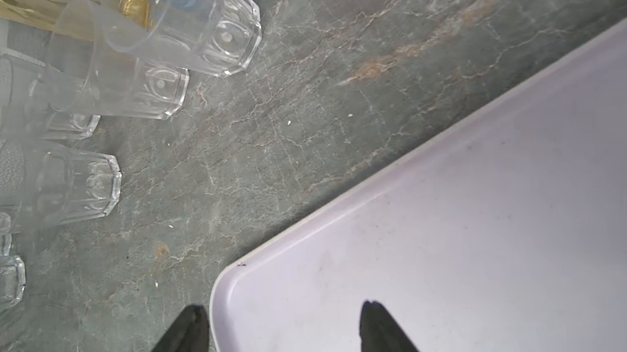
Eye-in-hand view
**If only the left half of the picture were blacked out, would the lilac tray near (544, 243) be mostly blacked out too?**
No.

**If this photo were rotated 90 degrees counterclockwise, would the lilac tray near (544, 243) end up nearer the bottom or top?**
Top.

